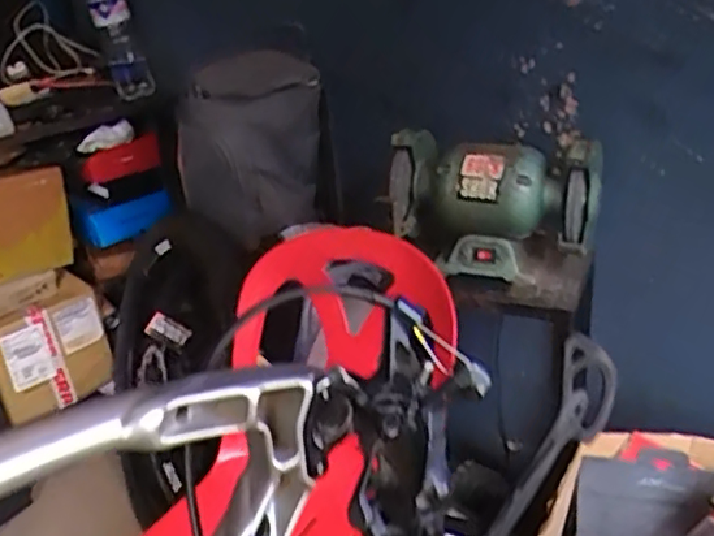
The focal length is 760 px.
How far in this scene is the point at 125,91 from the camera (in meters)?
1.808

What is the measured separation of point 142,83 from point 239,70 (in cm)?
50.0

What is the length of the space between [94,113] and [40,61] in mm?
299

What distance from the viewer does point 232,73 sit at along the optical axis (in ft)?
4.615

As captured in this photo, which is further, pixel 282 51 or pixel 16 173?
pixel 16 173

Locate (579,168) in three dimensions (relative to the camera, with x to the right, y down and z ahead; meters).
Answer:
(0.300, -0.134, 1.020)

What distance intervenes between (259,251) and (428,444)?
1175mm

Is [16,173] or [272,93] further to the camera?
[16,173]

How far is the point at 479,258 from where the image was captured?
3.743 ft

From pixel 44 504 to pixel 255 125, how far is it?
988 millimetres

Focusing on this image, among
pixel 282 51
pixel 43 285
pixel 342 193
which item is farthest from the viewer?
pixel 43 285

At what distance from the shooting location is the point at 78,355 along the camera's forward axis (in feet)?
5.857

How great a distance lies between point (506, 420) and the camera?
56.35 inches

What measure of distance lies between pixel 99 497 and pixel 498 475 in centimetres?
89.0

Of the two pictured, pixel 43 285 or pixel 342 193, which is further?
pixel 43 285

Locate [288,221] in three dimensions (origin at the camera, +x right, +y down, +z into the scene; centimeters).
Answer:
(-13.4, -8.9, 146.6)

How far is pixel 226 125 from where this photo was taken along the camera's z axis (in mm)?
1420

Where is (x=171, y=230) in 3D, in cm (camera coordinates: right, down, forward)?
(-38.7, -7.7, 157.2)

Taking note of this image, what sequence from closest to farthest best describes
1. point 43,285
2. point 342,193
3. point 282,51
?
point 282,51, point 342,193, point 43,285

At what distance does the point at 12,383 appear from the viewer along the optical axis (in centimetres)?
169.7

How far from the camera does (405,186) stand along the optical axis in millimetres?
1146

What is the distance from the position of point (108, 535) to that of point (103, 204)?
773 mm

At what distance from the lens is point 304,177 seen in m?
1.532
